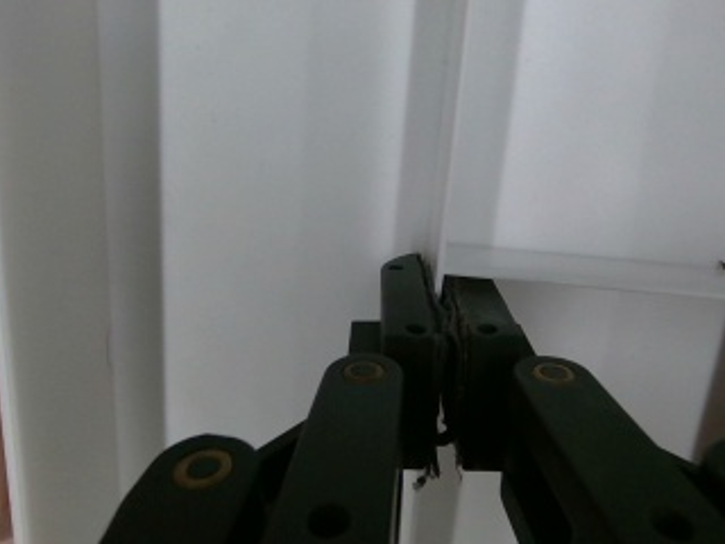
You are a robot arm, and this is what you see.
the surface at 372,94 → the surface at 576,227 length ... 7 cm
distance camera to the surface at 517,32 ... 13 cm
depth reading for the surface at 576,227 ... 14 cm
